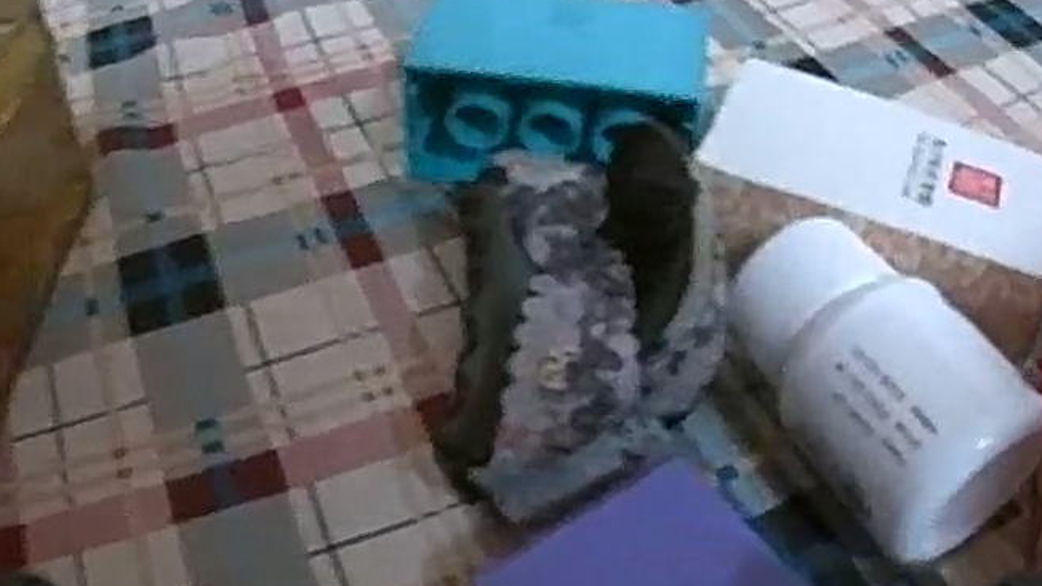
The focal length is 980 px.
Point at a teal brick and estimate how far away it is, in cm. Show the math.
Position in the image: (562, 84)
Opposite edges: (400, 84), (709, 93)
Span in the image = √((709 - 400)² + (93 - 84)²) = 309 px
Physical span ≈ 6.4 cm
Distance = focal length · physical span / span in the image = 980 · 6.4 / 309 = 20.3 cm
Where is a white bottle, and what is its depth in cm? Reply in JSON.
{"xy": [882, 388], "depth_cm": 13.9}
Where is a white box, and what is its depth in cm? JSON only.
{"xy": [890, 172], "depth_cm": 17.8}
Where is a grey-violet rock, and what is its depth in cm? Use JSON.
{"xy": [578, 332], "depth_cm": 14.9}
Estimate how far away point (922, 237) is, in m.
0.167
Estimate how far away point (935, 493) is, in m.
0.130
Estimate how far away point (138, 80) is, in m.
0.250
